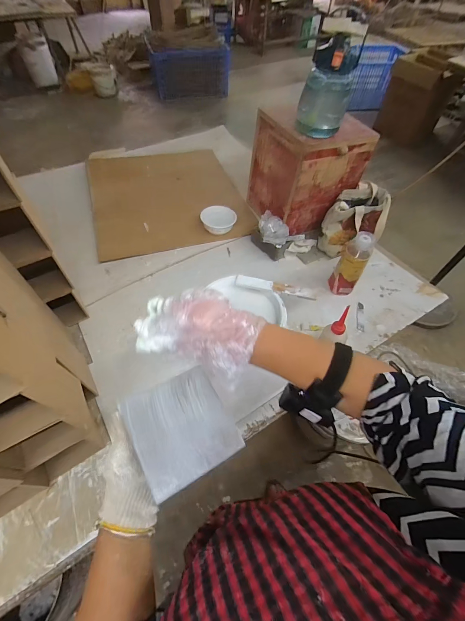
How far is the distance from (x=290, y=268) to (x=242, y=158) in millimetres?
723

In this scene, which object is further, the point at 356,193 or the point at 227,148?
the point at 227,148

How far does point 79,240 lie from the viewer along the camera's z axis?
2.823 ft

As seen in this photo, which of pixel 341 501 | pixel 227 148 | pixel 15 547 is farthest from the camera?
pixel 227 148

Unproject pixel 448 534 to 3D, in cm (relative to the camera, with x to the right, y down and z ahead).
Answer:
(15.2, 15.8, 19.9)

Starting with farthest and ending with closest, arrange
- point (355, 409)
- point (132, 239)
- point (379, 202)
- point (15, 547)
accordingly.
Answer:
point (132, 239) → point (379, 202) → point (15, 547) → point (355, 409)

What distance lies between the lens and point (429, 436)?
0.251 meters

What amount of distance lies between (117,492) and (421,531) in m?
0.282

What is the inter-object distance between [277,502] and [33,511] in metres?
0.491

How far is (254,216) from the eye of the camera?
0.986 metres

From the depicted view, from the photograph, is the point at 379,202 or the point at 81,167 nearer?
the point at 379,202

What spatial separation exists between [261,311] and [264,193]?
442 millimetres

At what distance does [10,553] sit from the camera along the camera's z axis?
474 millimetres

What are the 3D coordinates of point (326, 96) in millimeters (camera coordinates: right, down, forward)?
(221, -504, 665)

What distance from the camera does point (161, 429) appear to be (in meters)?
0.314

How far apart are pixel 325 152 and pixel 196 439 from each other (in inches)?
29.15

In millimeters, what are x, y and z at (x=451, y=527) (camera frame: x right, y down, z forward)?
(156, 154, 201)

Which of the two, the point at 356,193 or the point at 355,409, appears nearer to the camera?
the point at 355,409

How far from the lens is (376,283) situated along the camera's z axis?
86.3cm

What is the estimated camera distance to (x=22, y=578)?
459 mm

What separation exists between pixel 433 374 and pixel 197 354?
1423 mm

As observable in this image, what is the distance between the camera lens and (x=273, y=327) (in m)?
0.347

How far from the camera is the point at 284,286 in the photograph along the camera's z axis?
702 millimetres
